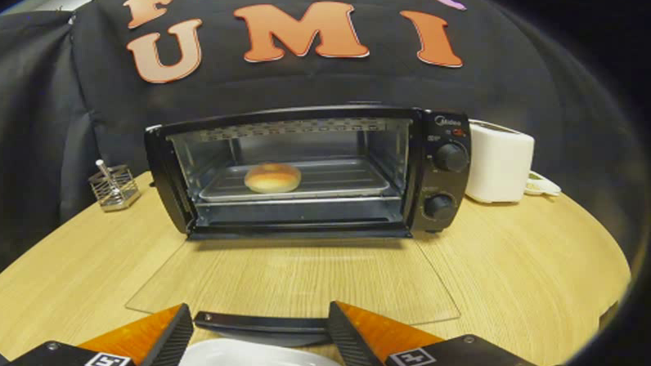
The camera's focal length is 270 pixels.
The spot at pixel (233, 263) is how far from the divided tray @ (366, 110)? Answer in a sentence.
This photo doesn't show any divided tray.
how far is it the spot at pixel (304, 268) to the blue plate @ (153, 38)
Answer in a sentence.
The camera can't see the blue plate from here.
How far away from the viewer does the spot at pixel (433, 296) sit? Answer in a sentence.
I'd estimate 221 millimetres.
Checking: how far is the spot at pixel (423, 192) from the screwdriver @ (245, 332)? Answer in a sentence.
I don't see a screwdriver.
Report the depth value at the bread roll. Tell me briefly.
Roughly 333 millimetres.
